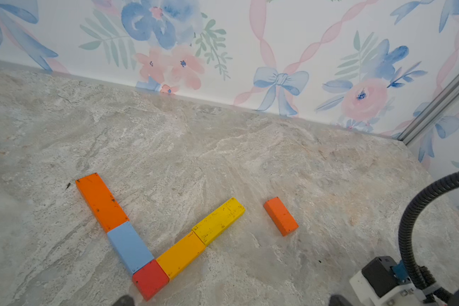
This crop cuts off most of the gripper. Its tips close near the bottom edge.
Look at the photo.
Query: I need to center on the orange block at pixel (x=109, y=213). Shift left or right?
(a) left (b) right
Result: (a) left
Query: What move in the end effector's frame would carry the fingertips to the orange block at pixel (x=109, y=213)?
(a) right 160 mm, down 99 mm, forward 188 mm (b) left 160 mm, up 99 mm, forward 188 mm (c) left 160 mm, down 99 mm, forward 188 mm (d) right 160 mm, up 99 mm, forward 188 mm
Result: (c) left 160 mm, down 99 mm, forward 188 mm
